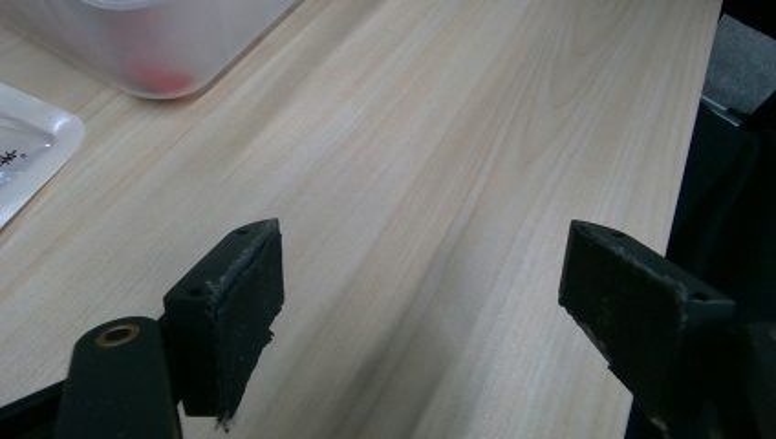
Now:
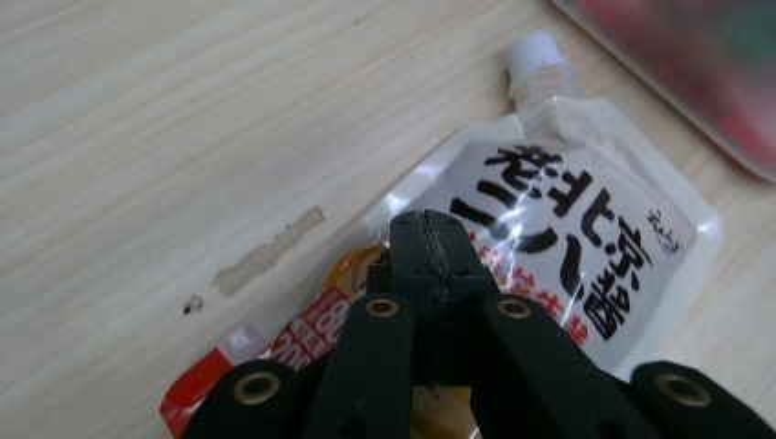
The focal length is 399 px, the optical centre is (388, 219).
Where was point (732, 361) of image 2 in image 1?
[111, 268]
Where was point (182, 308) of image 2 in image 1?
out of view
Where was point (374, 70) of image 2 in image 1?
out of view
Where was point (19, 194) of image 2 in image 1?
out of view
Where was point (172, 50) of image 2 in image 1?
out of view
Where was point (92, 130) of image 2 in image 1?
out of view
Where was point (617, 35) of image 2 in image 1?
out of view
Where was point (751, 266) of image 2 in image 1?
[146, 178]
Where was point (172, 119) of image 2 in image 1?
out of view
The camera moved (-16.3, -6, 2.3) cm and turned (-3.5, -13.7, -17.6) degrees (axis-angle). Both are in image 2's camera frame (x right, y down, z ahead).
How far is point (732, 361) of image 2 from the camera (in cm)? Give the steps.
Same point in image 1: (111, 268)
Lens distortion: small
Corrected for the turn = (111, 268) rotated by (3.5, 13.7, 17.6) degrees = (235, 177)
Parallax in x = 235 - 732 = -497 px
Pixels from centre = 235 - 388 = -153 px
Depth = (focal length * move right - pixels from centre * move ahead) / parallax = (399 * (-16.3) - (-153) * 2.3) / (-497) = (-6503.7 - (-351.9)) / (-497) = -6151.8 / (-497) = 12.4 cm
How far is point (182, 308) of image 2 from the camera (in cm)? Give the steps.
Same point in image 1: out of view, so can't triangulate
Depth: about 11.7 cm
